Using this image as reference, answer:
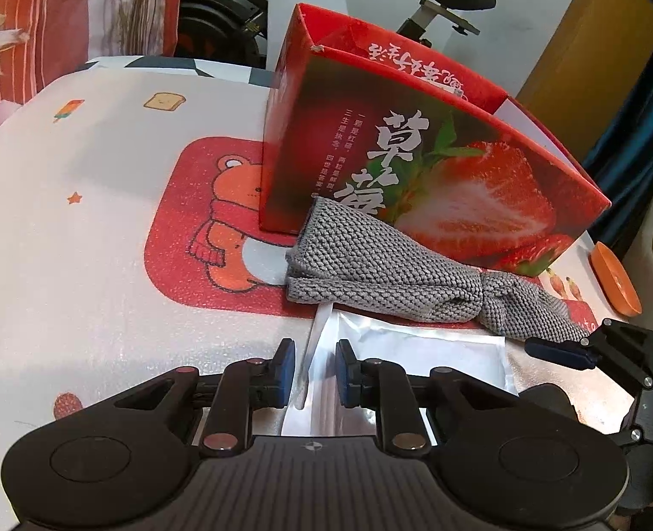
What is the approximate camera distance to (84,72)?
292 millimetres

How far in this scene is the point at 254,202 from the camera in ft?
0.78

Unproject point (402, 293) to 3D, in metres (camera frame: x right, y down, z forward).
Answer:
(0.047, 0.017, 0.193)

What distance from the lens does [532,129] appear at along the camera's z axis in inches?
12.53

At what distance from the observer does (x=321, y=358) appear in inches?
6.56

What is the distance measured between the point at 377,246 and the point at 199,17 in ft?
2.98

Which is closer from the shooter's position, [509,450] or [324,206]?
[509,450]

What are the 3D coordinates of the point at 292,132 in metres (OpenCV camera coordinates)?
(-0.018, -0.071, 0.161)

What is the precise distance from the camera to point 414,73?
334 millimetres

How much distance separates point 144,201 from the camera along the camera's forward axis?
202 mm

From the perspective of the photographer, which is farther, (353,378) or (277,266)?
(277,266)

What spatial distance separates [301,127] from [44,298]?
0.18 metres

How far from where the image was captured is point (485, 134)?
0.545ft

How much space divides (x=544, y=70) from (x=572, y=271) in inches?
22.07

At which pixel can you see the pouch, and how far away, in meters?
[410,354], 0.187 meters

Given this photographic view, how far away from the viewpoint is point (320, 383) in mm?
155

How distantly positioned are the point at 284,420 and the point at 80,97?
0.40 meters

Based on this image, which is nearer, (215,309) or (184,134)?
(215,309)
